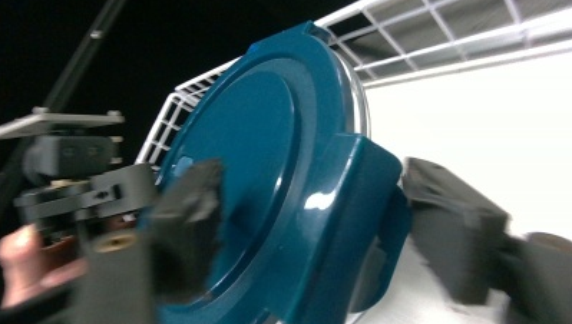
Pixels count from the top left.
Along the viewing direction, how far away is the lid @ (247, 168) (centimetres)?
The lid @ (247, 168) sits about 13.4 centimetres away.
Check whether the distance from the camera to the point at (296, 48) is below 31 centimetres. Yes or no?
Yes
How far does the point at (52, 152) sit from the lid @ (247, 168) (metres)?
Roughly 0.176 metres.
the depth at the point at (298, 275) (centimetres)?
Roughly 7.7 centimetres.
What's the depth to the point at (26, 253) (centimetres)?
22.5 centimetres or so.
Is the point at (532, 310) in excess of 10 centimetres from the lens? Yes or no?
No
